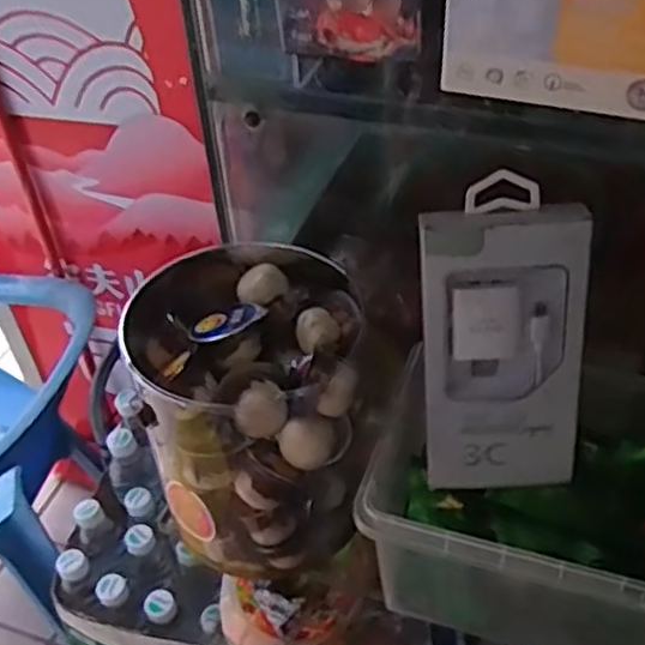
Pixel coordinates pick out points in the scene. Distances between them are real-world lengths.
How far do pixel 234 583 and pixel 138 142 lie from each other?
2.952ft

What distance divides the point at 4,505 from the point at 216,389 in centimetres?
104.0

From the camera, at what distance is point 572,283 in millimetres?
448

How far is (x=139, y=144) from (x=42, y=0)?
16.75 inches

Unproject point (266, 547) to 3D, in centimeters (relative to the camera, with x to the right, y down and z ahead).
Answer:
(-3.6, 14.7, 51.4)

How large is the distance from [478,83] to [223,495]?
301 millimetres

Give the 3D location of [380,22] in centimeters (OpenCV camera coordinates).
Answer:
(2.5, -13.0, 35.8)

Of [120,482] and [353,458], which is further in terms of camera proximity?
[120,482]

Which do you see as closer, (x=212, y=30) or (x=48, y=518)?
(x=212, y=30)

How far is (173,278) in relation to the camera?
21.54 inches

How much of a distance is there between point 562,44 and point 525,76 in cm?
2.0

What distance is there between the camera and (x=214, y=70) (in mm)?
504

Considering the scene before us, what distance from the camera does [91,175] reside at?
1.40 meters

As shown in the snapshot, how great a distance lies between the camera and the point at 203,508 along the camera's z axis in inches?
19.87

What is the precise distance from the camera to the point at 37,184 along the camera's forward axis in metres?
1.42

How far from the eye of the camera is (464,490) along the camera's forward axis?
516 mm

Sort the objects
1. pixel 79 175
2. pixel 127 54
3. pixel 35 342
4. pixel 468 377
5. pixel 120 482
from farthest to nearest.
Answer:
pixel 35 342
pixel 79 175
pixel 127 54
pixel 120 482
pixel 468 377

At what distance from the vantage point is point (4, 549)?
4.756 ft

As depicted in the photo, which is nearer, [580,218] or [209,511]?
[580,218]

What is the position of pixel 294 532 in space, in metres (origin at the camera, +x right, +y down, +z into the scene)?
(-0.018, 0.136, 0.509)

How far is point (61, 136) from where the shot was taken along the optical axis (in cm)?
134.4

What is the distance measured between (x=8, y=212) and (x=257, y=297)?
3.906 feet

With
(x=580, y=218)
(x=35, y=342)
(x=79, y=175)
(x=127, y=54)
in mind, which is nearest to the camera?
(x=580, y=218)
